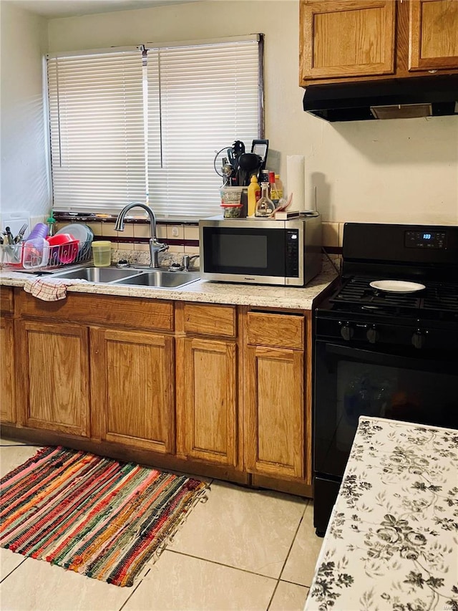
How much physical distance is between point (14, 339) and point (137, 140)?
4.14 feet

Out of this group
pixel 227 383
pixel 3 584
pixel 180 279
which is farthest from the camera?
pixel 180 279

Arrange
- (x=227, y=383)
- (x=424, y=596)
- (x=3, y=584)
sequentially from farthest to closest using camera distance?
1. (x=227, y=383)
2. (x=3, y=584)
3. (x=424, y=596)

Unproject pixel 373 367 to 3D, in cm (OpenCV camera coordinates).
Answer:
(52, 22, 212)

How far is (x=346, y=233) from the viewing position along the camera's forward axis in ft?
8.87

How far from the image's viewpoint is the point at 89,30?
10.7 ft

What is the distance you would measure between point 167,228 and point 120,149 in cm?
53

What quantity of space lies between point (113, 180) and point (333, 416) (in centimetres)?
191

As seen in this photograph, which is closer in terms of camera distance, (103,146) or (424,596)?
(424,596)

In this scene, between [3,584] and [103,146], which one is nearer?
[3,584]

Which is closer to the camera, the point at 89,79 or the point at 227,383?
the point at 227,383

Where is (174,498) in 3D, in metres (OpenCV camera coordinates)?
(-0.23, 0.83, 2.52)

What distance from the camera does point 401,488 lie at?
3.43 ft

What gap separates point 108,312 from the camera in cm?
265

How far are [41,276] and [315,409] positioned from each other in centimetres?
150

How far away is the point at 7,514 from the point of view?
2.40m

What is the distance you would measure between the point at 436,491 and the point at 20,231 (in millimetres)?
2818

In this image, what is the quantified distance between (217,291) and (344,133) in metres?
1.02

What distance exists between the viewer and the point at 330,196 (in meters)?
2.85

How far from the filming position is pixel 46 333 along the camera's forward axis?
281cm

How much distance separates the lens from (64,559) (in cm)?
213

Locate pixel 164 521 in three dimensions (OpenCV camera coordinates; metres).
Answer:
(-0.26, 0.87, 2.35)

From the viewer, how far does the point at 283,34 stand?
9.29 ft
